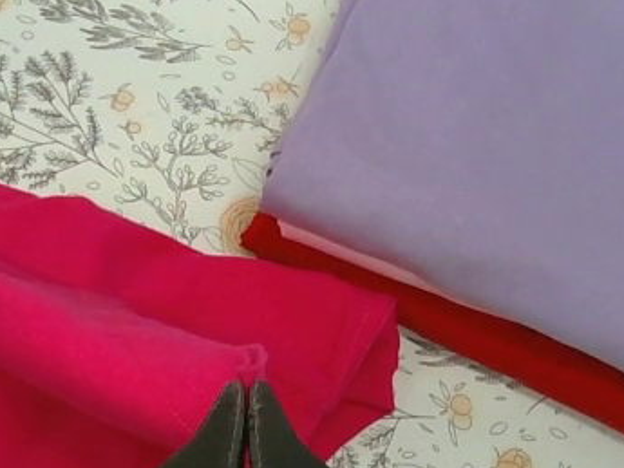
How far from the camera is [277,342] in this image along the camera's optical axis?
1.071 feet

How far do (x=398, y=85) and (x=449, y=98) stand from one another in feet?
0.083

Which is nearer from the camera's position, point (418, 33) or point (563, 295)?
point (563, 295)

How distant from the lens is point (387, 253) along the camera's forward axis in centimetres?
31.6

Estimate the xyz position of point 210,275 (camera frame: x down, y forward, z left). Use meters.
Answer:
(0.020, 0.341, 0.049)

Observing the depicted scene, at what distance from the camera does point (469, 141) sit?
1.118 ft

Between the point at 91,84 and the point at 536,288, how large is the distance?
0.258 metres

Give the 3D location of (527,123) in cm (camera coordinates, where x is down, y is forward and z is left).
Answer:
(-5.2, 35.7, -10.2)

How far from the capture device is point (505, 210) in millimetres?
325

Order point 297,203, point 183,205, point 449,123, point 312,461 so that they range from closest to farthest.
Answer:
1. point 312,461
2. point 297,203
3. point 449,123
4. point 183,205

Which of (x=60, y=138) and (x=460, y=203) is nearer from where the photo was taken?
(x=460, y=203)

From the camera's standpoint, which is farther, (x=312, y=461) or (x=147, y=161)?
(x=147, y=161)

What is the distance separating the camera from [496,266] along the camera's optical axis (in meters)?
0.313

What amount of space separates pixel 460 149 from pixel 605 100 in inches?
3.72

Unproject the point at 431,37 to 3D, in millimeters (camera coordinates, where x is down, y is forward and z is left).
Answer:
(-96, 366, -58)

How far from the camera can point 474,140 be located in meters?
0.342

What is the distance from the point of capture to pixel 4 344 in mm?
235

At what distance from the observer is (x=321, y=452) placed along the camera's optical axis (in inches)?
12.83

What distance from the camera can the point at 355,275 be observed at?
34.2 cm

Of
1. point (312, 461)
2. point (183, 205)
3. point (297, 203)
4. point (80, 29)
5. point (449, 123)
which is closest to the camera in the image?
point (312, 461)

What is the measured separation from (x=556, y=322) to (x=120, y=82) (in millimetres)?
262

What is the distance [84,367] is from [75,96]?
22.2cm

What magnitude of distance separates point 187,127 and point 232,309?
117 mm
